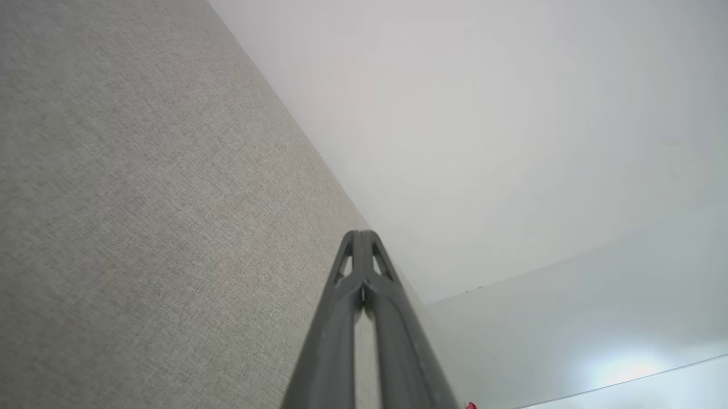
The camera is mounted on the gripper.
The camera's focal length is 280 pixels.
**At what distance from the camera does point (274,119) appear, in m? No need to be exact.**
0.37 m

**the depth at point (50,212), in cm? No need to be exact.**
13 cm

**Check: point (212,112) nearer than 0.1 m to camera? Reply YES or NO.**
NO

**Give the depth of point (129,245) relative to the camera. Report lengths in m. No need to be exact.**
0.15 m

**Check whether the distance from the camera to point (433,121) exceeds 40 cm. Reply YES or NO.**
YES

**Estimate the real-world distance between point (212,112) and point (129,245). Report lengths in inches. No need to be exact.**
6 in

